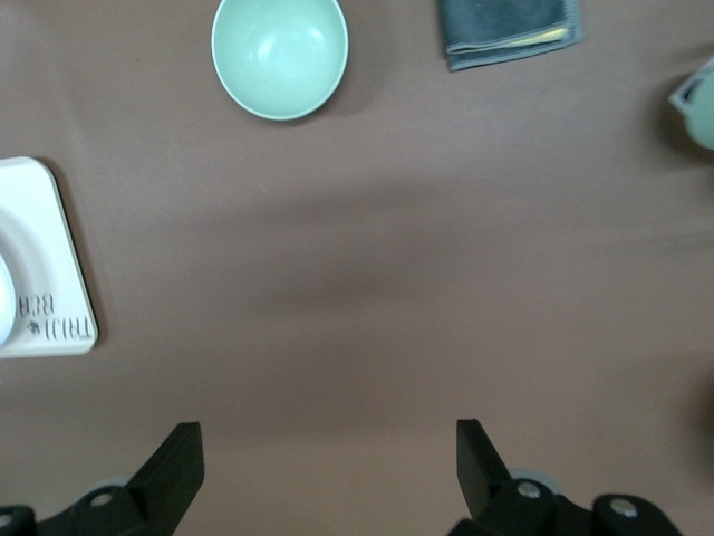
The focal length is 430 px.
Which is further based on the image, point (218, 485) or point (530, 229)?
point (218, 485)

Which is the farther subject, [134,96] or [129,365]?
[129,365]

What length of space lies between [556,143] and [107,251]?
55.6 centimetres

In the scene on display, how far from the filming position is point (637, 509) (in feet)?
0.305

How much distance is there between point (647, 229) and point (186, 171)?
1.697 feet

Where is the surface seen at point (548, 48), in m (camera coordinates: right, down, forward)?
(0.184, -0.215, 0.417)

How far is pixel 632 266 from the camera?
45.8 centimetres

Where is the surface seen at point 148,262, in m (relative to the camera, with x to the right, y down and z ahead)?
(-0.273, -0.009, 0.556)

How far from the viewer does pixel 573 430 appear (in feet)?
1.696

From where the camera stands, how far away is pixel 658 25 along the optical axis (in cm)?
39.9

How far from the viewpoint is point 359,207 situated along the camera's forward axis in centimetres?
49.1

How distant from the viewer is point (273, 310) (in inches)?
21.39

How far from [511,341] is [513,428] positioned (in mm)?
116

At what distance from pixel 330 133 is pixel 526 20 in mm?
220

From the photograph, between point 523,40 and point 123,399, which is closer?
point 523,40

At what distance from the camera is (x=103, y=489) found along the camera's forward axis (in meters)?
0.106

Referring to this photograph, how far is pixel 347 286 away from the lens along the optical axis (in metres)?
0.518

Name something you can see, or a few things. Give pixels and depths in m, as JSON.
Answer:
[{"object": "green bowl", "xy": [279, 54], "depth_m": 0.452}, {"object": "grey cloth", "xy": [508, 28], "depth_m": 0.412}]
